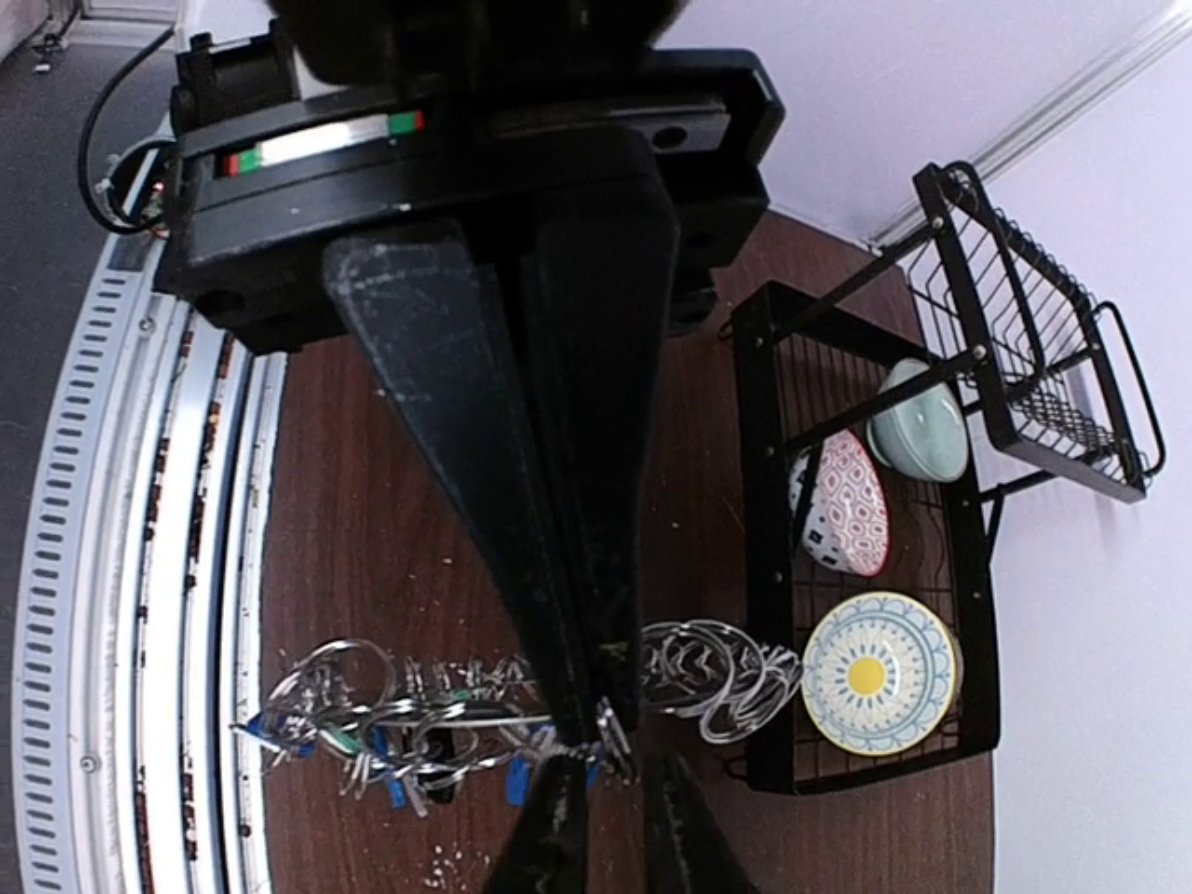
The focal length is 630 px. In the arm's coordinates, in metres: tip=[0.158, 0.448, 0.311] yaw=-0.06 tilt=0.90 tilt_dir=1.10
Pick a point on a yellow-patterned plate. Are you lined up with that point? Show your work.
Yellow-patterned plate: at (880, 660)
Spot straight below the gripper: (388, 711)
Gap right in the picture ~ 0.364 m
Gap up in the picture ~ 0.026 m
Picture right, in the arm's axes = (cos(yaw), sin(yaw)) = (cos(-0.06), sin(-0.06)) = (0.998, -0.060)
Picture up, in the arm's axes = (-sin(yaw), cos(yaw)) = (0.060, 0.998)
Move = gap right * picture right + gap up * picture up = 0.364 * (0.998, -0.060) + 0.026 * (0.060, 0.998) = (0.365, 0.004) m
Goal = tip + move = (0.158, 0.448) + (0.365, 0.004) = (0.523, 0.452) m
Length of the move = sqrt(0.365**2 + 0.004**2) = 0.365 m
Lined up (within 0.02 m)? 0.365 >= 0.02, so no
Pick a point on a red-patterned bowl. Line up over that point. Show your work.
Red-patterned bowl: at (863, 535)
Spot straight below the gripper: (388, 711)
Gap right in the picture ~ 0.353 m
Gap up in the picture ~ 0.129 m
Picture right, in the arm's axes = (cos(yaw), sin(yaw)) = (cos(-0.06), sin(-0.06)) = (0.998, -0.060)
Picture up, in the arm's axes = (-sin(yaw), cos(yaw)) = (0.060, 0.998)
Move = gap right * picture right + gap up * picture up = 0.353 * (0.998, -0.060) + 0.129 * (0.060, 0.998) = (0.360, 0.108) m
Goal = tip + move = (0.158, 0.448) + (0.360, 0.108) = (0.518, 0.556) m
Length of the move = sqrt(0.360**2 + 0.108**2) = 0.376 m
Lined up to begin with (within 0.02 m)? 0.376 >= 0.02, so no
